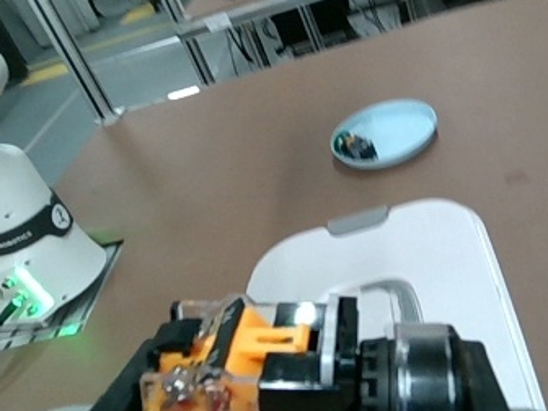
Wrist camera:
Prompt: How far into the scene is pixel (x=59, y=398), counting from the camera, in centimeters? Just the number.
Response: 86

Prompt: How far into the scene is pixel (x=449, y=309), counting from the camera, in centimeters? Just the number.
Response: 51

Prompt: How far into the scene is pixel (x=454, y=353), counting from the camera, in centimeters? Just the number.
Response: 14

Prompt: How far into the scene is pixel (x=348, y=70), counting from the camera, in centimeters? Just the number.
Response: 134

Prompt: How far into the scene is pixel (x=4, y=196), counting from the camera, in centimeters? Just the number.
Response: 93

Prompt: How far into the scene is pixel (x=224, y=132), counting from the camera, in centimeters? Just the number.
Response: 132

